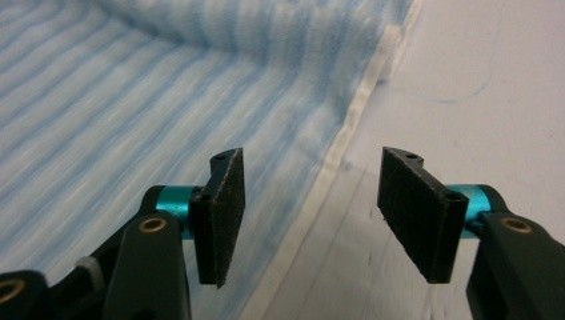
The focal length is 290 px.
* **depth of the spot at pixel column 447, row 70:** 17.1 cm
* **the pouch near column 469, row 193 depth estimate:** No pouch in this image
